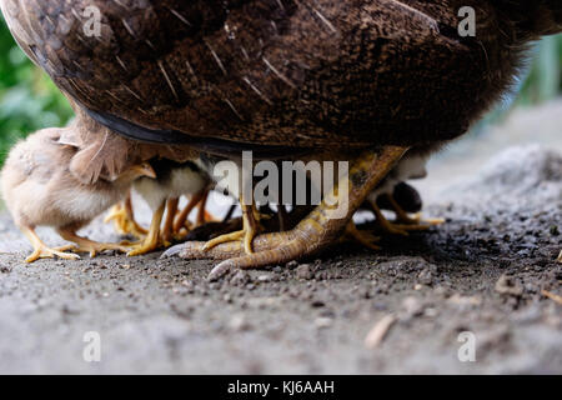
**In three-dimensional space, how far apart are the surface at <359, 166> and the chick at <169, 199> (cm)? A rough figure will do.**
I get 12 cm.

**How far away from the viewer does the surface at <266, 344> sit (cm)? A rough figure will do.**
Its depth is about 29 cm.

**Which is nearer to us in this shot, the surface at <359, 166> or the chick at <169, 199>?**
Should be the surface at <359, 166>.

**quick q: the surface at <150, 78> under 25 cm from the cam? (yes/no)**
no

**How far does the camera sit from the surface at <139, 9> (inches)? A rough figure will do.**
About 13 in.

